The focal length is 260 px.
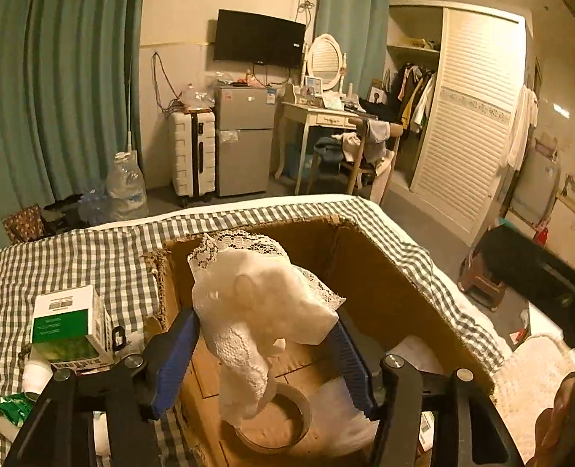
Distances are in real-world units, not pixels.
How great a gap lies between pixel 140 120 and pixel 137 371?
197.8 centimetres

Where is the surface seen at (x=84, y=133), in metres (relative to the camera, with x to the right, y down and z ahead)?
(-1.448, -0.760, 1.351)

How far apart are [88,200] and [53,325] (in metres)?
1.416

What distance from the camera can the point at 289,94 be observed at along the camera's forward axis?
182.7 centimetres

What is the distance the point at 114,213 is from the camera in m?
1.294

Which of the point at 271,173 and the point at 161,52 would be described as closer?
the point at 161,52

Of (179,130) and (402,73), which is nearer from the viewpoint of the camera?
(179,130)

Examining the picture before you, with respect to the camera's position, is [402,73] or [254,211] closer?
[254,211]

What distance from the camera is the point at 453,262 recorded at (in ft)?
5.118

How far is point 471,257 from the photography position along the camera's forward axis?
136.2 cm

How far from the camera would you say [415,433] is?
4.3 cm

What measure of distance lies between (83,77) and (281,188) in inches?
70.37

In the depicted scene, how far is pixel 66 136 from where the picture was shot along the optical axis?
1.275 metres

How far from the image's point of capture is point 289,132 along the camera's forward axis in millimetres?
1975

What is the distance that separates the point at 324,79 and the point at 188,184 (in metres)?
1.419

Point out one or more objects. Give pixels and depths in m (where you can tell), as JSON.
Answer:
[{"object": "tape roll", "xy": [276, 422], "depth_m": 0.223}, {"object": "checked cloth", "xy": [62, 260], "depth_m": 0.323}, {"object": "white lace cloth", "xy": [256, 306]}, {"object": "cardboard box", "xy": [382, 289], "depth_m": 0.271}]

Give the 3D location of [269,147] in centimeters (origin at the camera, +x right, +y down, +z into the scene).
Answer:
(-11.7, -61.1, 177.4)

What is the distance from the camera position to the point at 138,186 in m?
1.333
